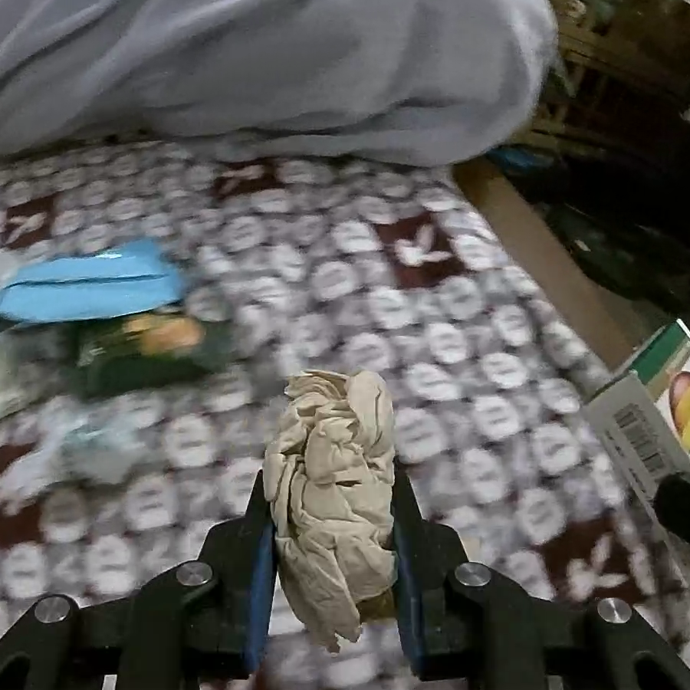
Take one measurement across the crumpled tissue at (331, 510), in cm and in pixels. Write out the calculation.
Actual size: about 2.6 cm
Opposite edges: (270, 512), (391, 510)
Size in pixels = sqrt((391 - 270)^2 + (512 - 510)^2) = 121 px
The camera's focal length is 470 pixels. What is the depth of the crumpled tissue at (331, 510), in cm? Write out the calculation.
Distance = focal length * actual size / size in pixels = 470 * 2.6 / 121 = 10.1 cm
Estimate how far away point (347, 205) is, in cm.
30.9
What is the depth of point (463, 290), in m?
0.279
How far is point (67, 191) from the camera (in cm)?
32.3
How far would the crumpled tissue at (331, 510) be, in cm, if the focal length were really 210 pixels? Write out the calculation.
Distance = focal length * actual size / size in pixels = 210 * 2.6 / 121 = 4.5 cm
